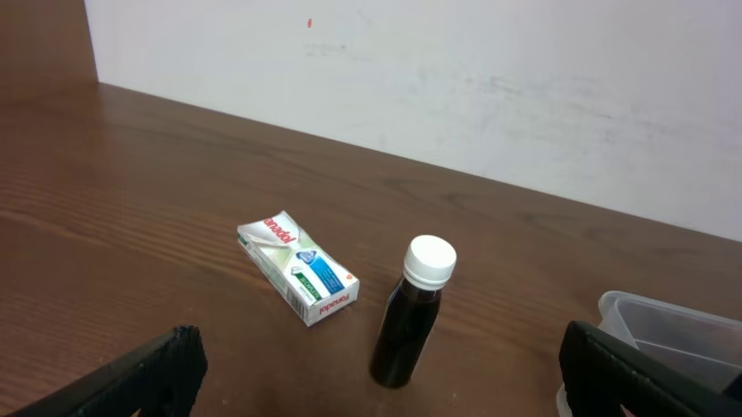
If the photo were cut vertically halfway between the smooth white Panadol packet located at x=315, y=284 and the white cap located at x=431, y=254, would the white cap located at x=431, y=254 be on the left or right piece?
right
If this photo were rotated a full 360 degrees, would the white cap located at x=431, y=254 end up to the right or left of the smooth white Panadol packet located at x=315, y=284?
right
